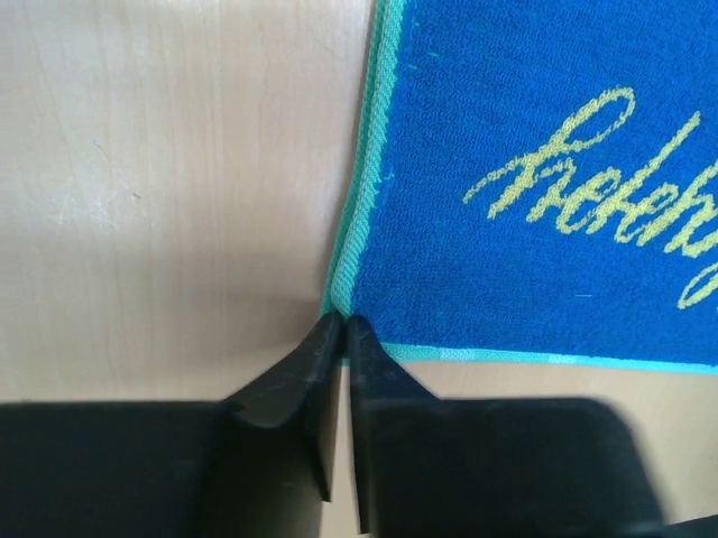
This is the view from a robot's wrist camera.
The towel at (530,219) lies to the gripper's right.
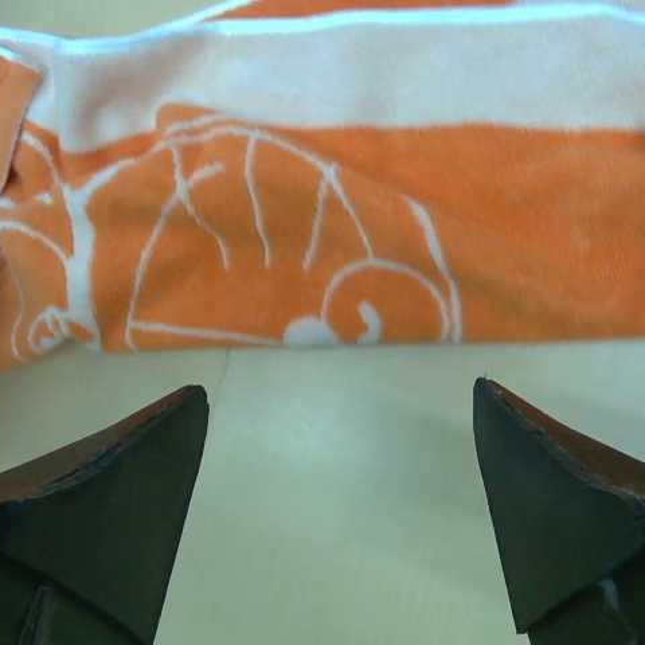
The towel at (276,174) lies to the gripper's left.
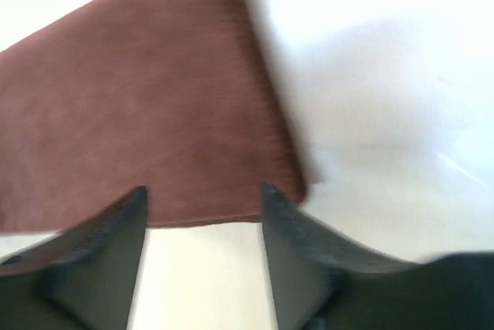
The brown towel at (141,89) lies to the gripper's left.
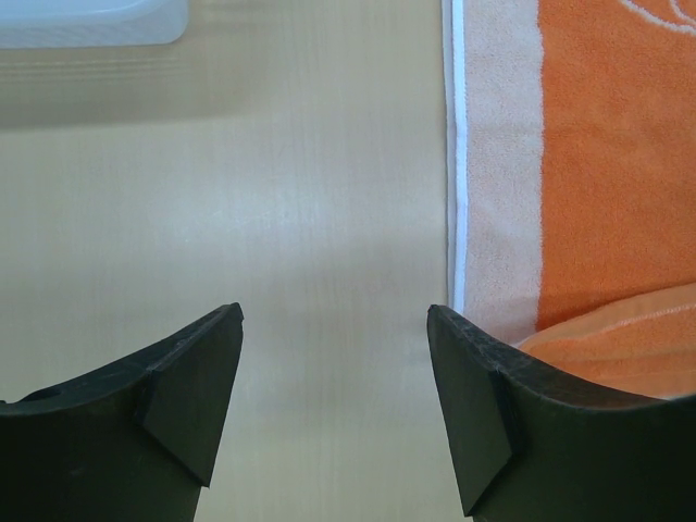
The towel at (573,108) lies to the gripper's right.
